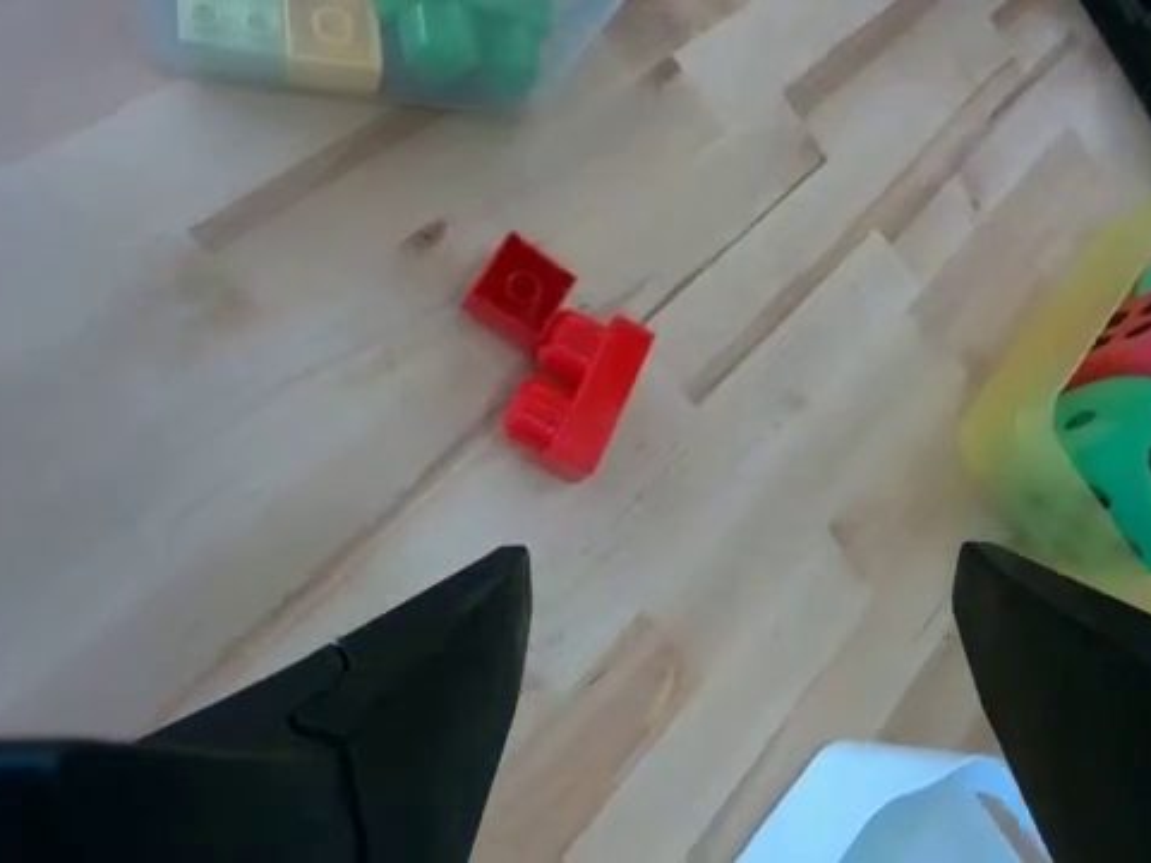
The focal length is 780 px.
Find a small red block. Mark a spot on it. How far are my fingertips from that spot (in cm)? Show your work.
Where the fingertips would meet: at (752, 575), depth ≈ 11.0 cm
Small red block: at (521, 288), depth ≈ 30.3 cm
Forward = object depth - fingertip depth = 30.3 - 11.0 = 19.3 cm
Right of the fingertips ≈ -7.2 cm
Down from the fingertips ≈ -7.8 cm
Straight-line distance = √(forward² + right² + down²) = √(19.3² + (-7.2)² + (-7.8)²) = 22.0 cm
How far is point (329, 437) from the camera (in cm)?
28.1
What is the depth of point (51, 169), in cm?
25.3
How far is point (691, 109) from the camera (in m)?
0.374
